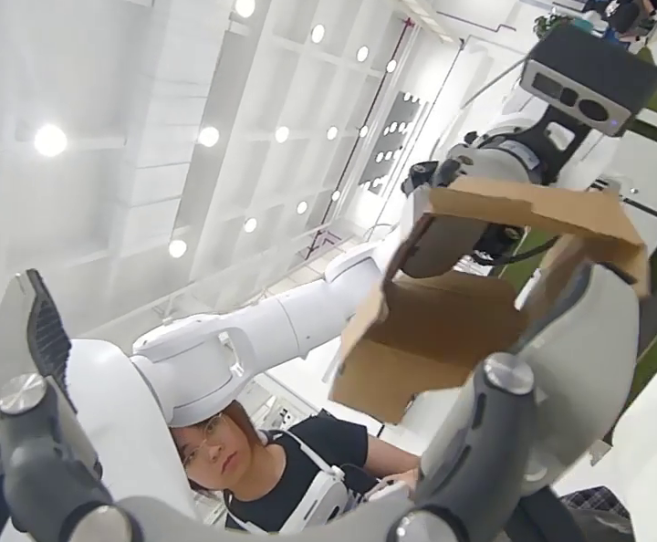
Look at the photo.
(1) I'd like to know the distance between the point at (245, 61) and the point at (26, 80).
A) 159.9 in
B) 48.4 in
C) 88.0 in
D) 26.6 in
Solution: C
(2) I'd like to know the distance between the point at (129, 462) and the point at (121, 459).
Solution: 0.3 in.
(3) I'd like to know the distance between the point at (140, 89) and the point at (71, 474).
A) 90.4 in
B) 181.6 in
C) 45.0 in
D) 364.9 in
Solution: B
